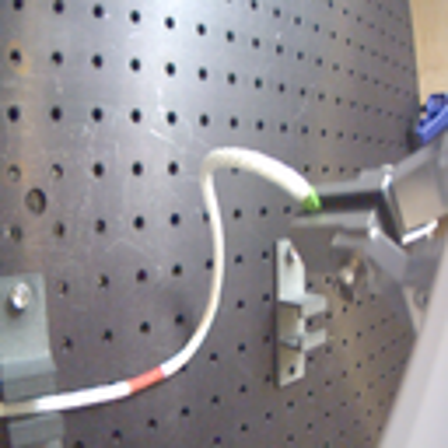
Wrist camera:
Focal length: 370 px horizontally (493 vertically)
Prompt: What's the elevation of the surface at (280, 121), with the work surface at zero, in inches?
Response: 0.0 inches

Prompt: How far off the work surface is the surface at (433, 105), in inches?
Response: 0.9 inches

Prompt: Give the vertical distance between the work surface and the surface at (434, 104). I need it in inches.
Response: 1.0 inches

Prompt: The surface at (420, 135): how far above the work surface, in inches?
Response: 0.8 inches

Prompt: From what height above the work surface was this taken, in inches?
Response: 8.3 inches

